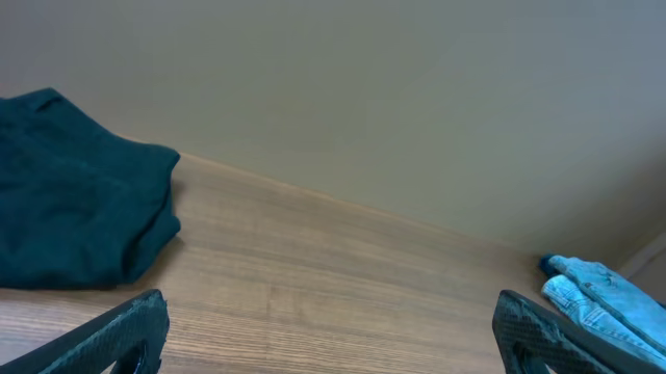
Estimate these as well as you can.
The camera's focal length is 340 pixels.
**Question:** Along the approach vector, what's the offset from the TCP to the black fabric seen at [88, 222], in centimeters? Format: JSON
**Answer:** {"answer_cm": 19.7}

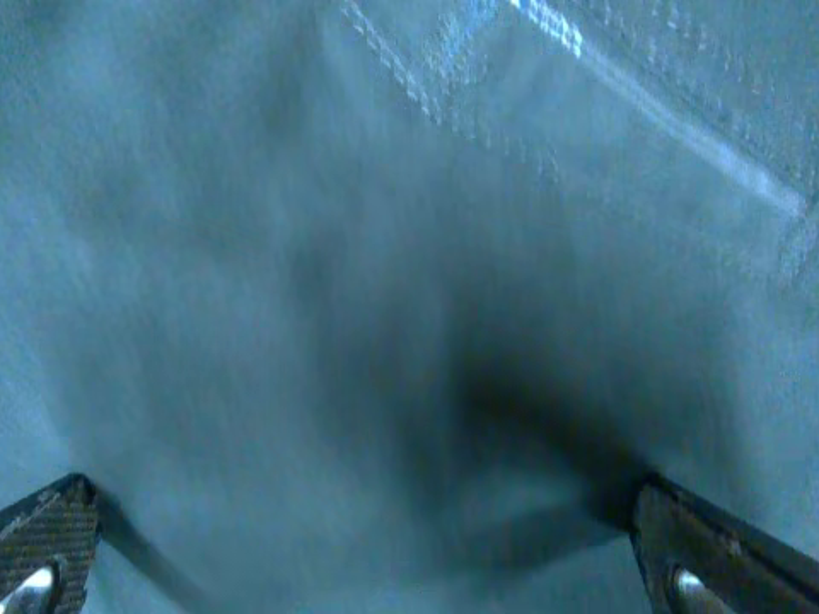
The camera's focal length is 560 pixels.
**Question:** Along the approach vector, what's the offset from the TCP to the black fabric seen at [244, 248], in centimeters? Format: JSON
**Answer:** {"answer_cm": 1.5}

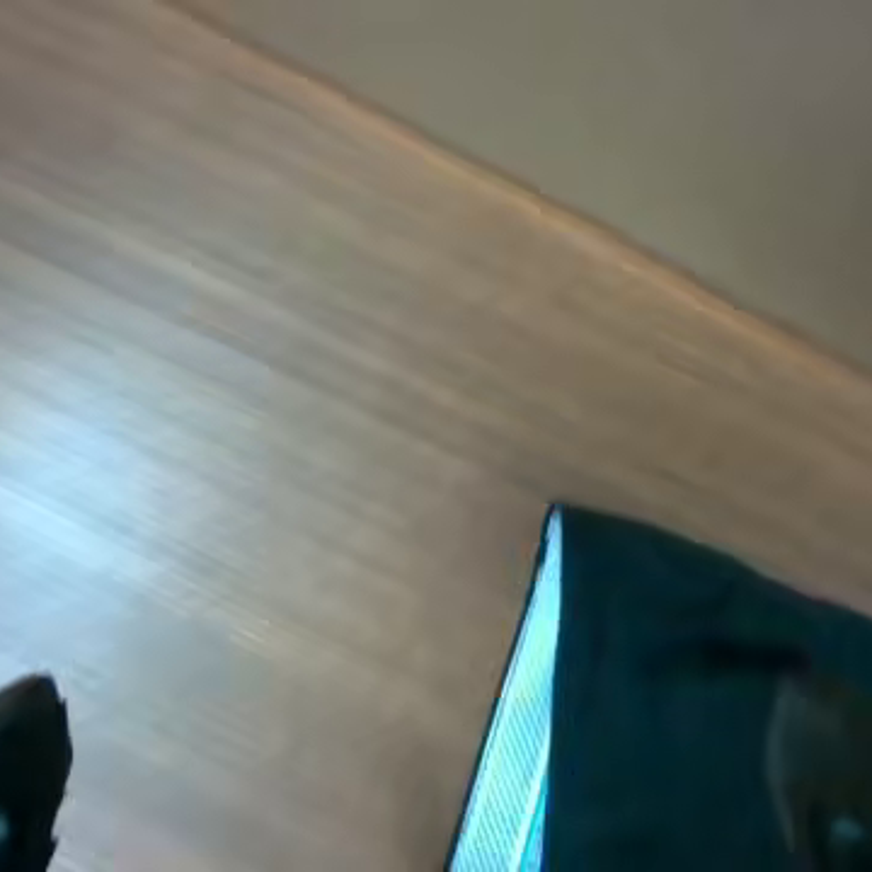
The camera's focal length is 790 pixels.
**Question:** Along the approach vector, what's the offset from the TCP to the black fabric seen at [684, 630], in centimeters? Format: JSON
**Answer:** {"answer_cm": 12.6}

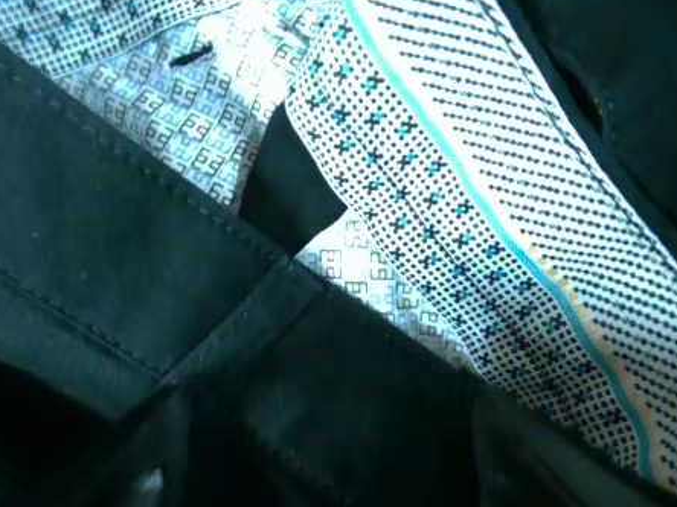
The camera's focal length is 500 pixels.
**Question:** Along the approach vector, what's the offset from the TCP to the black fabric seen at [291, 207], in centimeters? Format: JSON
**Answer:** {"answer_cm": 3.4}

